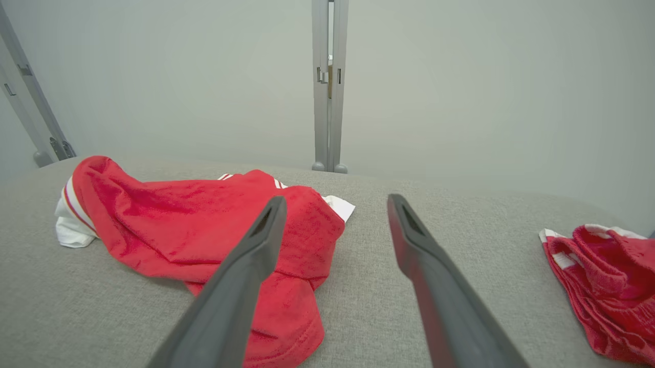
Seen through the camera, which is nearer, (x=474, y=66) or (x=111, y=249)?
(x=111, y=249)

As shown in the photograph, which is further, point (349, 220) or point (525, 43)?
point (525, 43)

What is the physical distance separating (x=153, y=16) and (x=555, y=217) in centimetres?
97.0

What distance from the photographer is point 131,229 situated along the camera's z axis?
0.262 meters

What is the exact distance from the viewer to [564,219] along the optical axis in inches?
13.84

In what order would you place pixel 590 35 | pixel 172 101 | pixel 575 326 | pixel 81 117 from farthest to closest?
1. pixel 81 117
2. pixel 172 101
3. pixel 590 35
4. pixel 575 326

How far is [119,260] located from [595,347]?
42.7 centimetres

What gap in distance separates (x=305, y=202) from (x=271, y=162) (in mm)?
621

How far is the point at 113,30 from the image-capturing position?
26.87 inches

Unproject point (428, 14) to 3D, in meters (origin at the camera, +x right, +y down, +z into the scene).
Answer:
(0.221, -0.366, 0.539)

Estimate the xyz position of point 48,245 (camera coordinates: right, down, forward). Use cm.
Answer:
(-32.2, 7.2, 27.8)

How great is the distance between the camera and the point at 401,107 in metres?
0.642

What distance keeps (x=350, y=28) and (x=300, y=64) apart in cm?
14.7

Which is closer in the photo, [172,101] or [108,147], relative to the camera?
[172,101]

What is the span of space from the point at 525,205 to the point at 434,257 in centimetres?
40.5

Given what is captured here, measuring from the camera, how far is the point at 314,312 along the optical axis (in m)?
0.201

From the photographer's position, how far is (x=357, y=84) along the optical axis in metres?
0.636

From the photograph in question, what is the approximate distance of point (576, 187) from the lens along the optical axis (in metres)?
0.650

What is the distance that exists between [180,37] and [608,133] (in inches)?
43.41

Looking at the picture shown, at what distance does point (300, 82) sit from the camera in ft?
2.164

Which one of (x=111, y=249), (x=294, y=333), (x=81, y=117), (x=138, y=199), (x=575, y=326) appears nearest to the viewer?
(x=294, y=333)

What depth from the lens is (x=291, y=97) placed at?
68.4 cm

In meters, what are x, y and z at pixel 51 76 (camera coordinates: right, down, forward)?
(-0.918, -0.356, 0.794)
